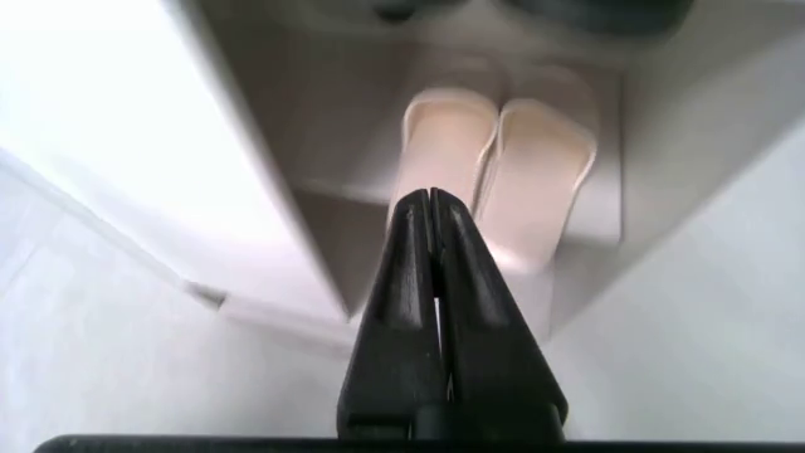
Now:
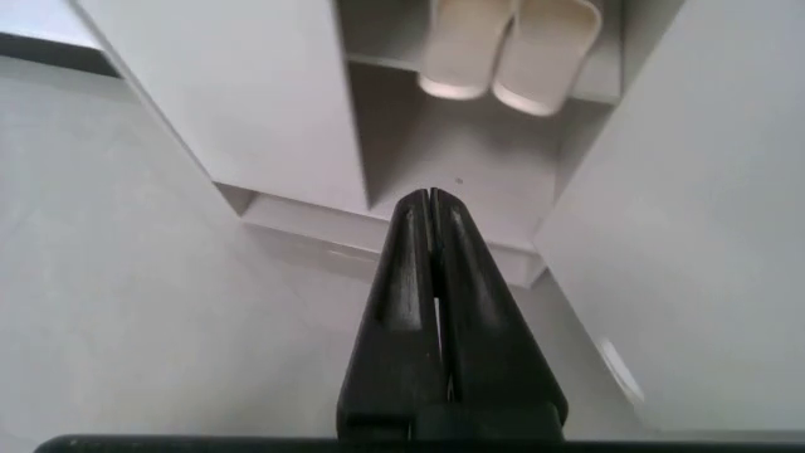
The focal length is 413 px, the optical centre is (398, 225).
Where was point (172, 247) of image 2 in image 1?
[144, 333]
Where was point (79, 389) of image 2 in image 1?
out of view
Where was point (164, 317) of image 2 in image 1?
[130, 417]
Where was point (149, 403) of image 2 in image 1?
out of view
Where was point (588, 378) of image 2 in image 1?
out of view
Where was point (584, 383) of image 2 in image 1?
out of view
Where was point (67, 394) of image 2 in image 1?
out of view
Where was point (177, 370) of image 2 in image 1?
out of view
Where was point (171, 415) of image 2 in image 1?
out of view
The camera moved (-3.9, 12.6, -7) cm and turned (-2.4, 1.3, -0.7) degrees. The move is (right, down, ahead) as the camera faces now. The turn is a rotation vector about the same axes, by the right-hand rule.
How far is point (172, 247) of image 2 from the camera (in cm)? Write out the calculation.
In image 1: (144, 333)
Lens distortion: small
Without the rotation = (144, 333) rotated by (2.4, -1.3, 0.7) degrees = (132, 313)
Parallax in y = 313 - 247 = 66 px
Pixels from centre = 313 - 225 = 88 px
Depth = (focal length × move down - pixels from centre × move ahead) / parallax = (413 × 12.6 - 88 × (-7)) / 66 = (5203.8 - (-616)) / 66 = 5819.8 / 66 = 88.2 cm
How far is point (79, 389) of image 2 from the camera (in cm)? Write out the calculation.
In image 1: out of view, so can't triangulate
Depth ≈ 77.6 cm
